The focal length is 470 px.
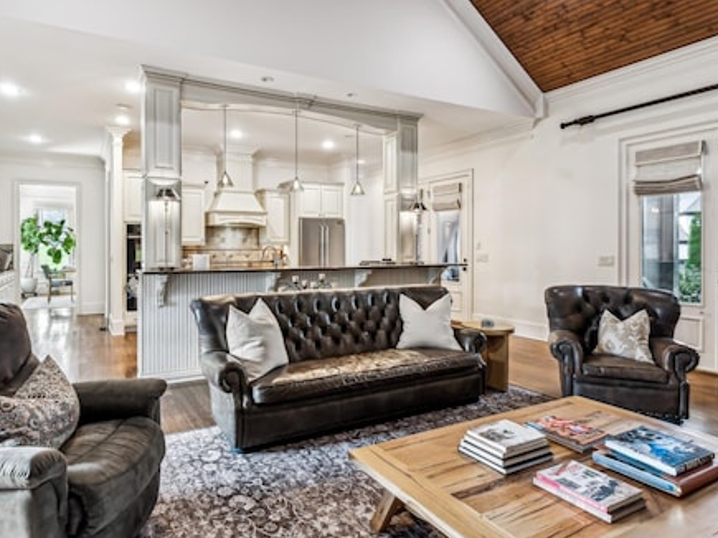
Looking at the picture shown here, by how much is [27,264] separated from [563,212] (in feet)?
39.9

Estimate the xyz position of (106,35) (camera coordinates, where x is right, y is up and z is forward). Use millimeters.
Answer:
(-1959, 1810, 3414)

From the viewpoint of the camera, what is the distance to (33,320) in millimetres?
7206

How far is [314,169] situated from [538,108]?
4572 mm

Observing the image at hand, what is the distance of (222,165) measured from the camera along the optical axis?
7.36 metres

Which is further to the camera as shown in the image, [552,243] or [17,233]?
[17,233]

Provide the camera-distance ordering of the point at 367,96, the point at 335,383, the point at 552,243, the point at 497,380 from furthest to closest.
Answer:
the point at 552,243 → the point at 367,96 → the point at 497,380 → the point at 335,383

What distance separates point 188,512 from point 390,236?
4443mm

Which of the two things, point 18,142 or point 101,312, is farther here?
point 101,312

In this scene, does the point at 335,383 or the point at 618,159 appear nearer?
the point at 335,383

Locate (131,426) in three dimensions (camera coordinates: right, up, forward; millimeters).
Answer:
(-995, -685, 1974)

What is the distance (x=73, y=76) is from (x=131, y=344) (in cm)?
325

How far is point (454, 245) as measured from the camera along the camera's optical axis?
771cm

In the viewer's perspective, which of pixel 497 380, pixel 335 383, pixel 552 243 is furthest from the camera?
pixel 552 243

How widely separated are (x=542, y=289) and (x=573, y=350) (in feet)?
9.81

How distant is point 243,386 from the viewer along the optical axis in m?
2.80

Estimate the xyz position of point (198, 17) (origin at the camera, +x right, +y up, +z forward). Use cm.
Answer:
(-137, 214, 384)

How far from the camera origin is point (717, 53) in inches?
192

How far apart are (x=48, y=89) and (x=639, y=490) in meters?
5.70

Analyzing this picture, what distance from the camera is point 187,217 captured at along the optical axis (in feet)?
23.9

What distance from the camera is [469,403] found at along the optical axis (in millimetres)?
3799

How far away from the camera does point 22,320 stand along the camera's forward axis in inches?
85.0

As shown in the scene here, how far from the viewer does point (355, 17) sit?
4.80m
